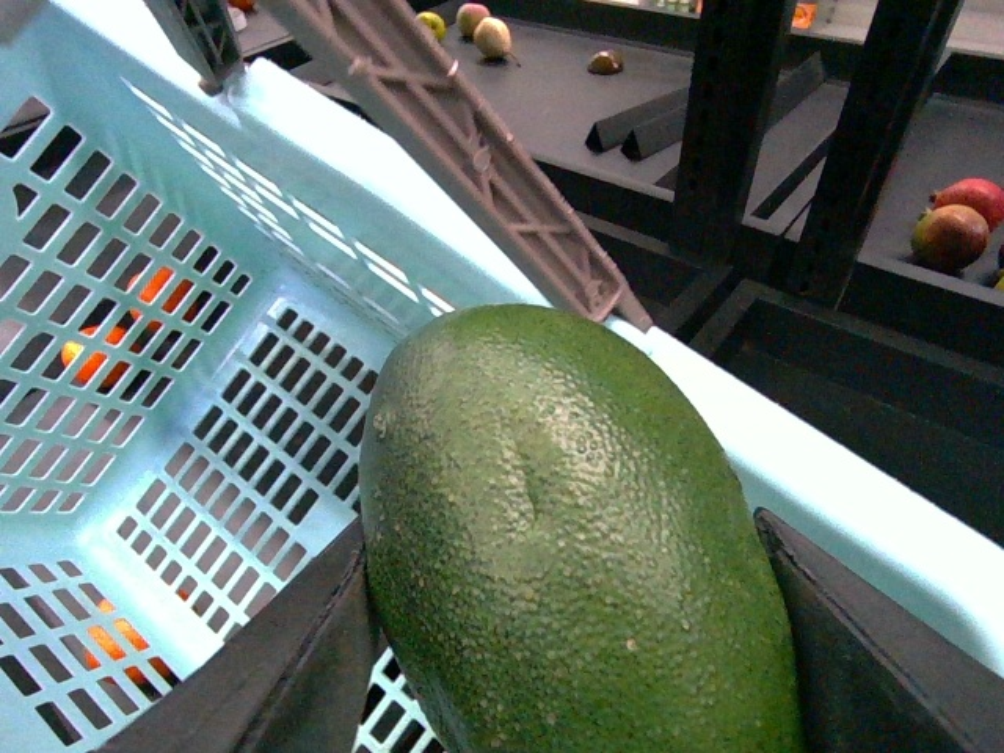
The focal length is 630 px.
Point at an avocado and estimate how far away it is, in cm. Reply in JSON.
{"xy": [565, 487], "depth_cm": 7.1}
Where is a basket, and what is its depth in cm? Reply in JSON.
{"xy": [816, 502], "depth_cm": 13.7}
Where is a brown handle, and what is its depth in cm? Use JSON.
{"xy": [471, 173], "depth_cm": 13.0}
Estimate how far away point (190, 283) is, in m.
0.357
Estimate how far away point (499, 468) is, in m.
0.073
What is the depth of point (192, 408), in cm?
39.2
